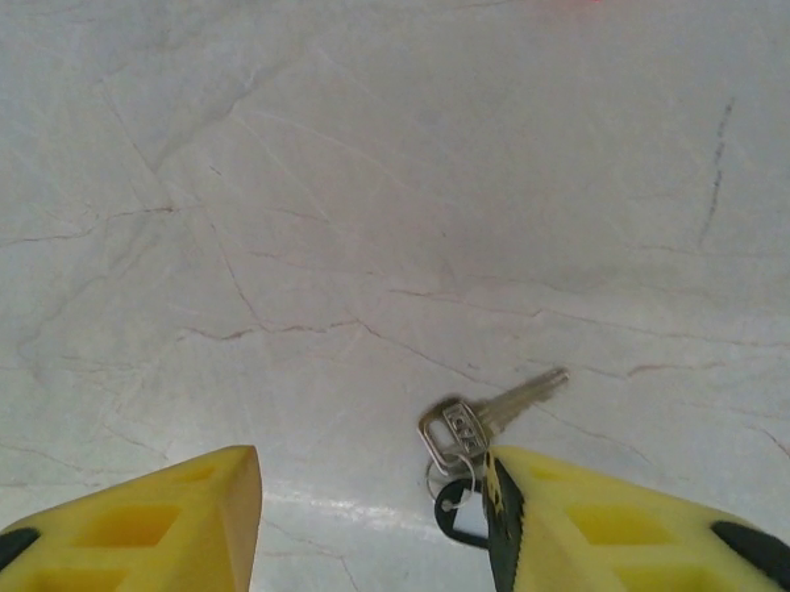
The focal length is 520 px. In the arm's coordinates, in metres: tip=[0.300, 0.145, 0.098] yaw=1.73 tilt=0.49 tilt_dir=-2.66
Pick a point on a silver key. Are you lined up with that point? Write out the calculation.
Silver key: pixel (472, 421)
Where the gripper would land: (410, 379)
Error right in the image ≈ 0.021 m
Error up in the image ≈ -0.015 m
Image right, in the arm's axes = (cos(yaw), sin(yaw)) = (cos(1.73), sin(1.73)) = (-0.159, 0.987)
Image up, in the arm's axes = (-sin(yaw), cos(yaw)) = (-0.987, -0.159)
Move = error right · image right + error up · image up = 0.021 · (-0.159, 0.987) + (-0.015) · (-0.987, -0.159) = (0.011, 0.023) m
Goal = tip + move = (0.300, 0.145) + (0.011, 0.023) = (0.311, 0.168) m
Distance to move = √(0.011² + 0.023²) = 0.025 m
Lined up (within 0.02 m)? 0.025 ≥ 0.02, so no
